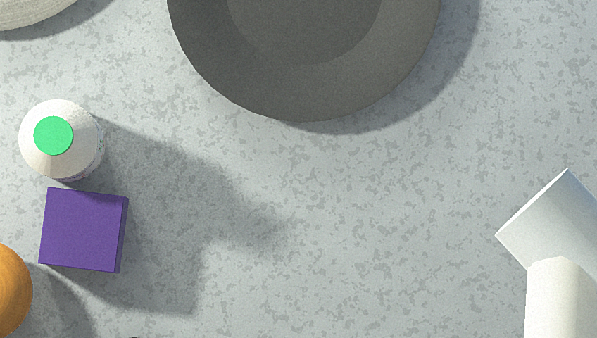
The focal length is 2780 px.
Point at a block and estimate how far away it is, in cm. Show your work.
Location: (83, 229)
Opposite edges: (43, 225), (124, 235)
Size in the image = sqrt((124 - 43)**2 + (235 - 225)**2) = 82 px
Actual size ~ 6.5 cm
Distance from the camera = focal length * actual size / size in the image = 2780 * 6.5 / 82 = 220.4 cm
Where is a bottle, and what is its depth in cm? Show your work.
Location: (61, 141)
Opposite edges: (45, 174), (79, 106)
Size in the image = sqrt((79 - 45)**2 + (174 - 106)**2) = 76 px
Actual size ~ 6.0 cm
Distance from the camera = focal length * actual size / size in the image = 2780 * 6.0 / 76 = 219.5 cm
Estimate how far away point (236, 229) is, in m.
2.259
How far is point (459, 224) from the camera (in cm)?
225.9
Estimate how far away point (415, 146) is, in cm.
226.2
